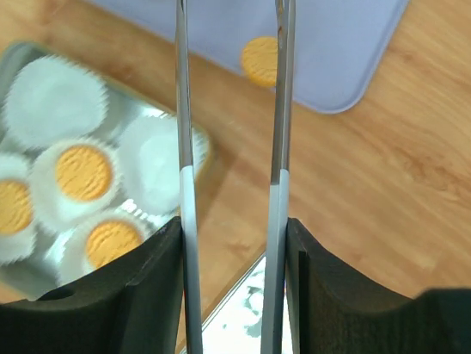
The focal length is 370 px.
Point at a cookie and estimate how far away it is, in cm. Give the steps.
Position in the image: (4, 201)
Endpoints: (4, 181), (4, 234)
Apparent size = 234 - 181 = 53 px
Real size ≈ 4.6 cm
Distance = focal length · real size / apparent size = 370 · 4.6 / 53 = 32.1 cm
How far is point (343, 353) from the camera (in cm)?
5.3
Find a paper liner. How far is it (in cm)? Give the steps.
Position in the image: (55, 102)
Endpoints: (3, 114), (105, 83)
Apparent size = √((105 - 3)² + (114 - 83)²) = 107 px
Real size ≈ 9.1 cm
Distance = focal length · real size / apparent size = 370 · 9.1 / 107 = 31.5 cm
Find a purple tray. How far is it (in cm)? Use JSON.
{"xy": [351, 3], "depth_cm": 34.3}
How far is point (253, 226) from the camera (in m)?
0.343
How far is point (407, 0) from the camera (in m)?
0.340
